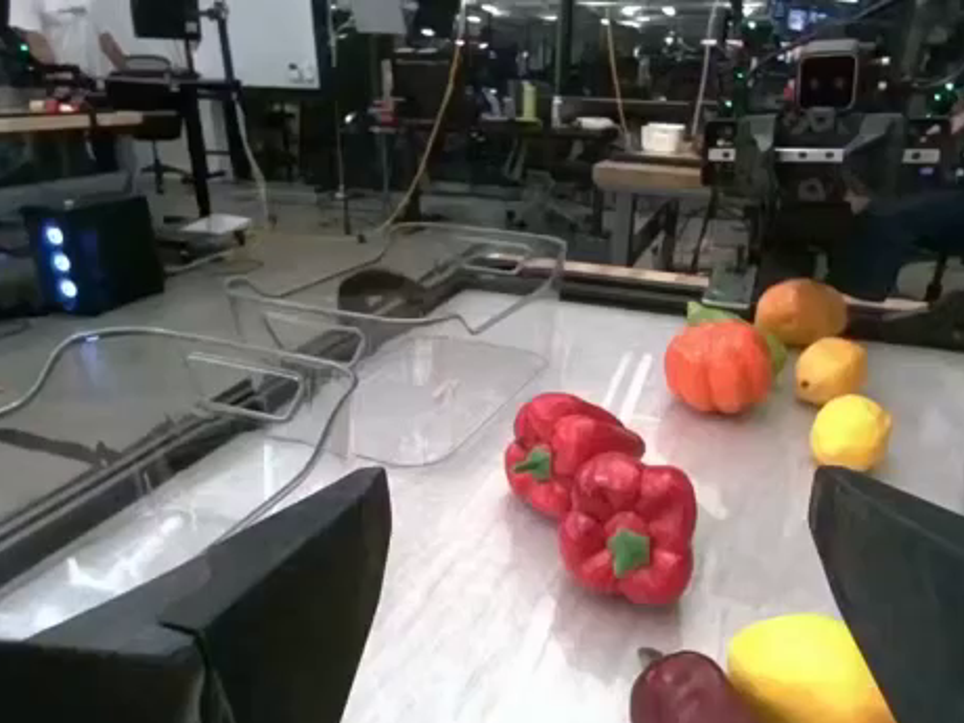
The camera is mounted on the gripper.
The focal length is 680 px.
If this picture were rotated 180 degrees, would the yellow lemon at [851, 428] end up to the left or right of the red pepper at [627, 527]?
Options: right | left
left
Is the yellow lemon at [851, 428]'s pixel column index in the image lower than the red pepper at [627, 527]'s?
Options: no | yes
no
